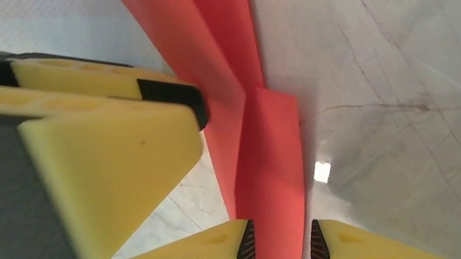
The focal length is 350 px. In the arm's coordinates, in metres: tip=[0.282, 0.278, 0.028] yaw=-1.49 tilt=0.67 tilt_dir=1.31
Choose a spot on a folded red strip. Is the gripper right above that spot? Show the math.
Folded red strip: at (273, 176)
Spot straight below the gripper: (317, 207)
Error right in the image ≈ -0.014 m
Error up in the image ≈ 0.007 m
Image right, in the arm's axes = (cos(yaw), sin(yaw)) = (cos(-1.49), sin(-1.49)) = (0.081, -0.997)
Image up, in the arm's axes = (-sin(yaw), cos(yaw)) = (0.997, 0.081)
Move = error right × image right + error up × image up = -0.014 × (0.081, -0.997) + 0.007 × (0.997, 0.081) = (0.006, 0.015) m
New position = tip + move = (0.282, 0.278) + (0.006, 0.015) = (0.288, 0.293) m
Distance to move = √(0.006² + 0.015²) = 0.016 m
Lined up (within 0.02 m)? 0.016 < 0.02, so yes
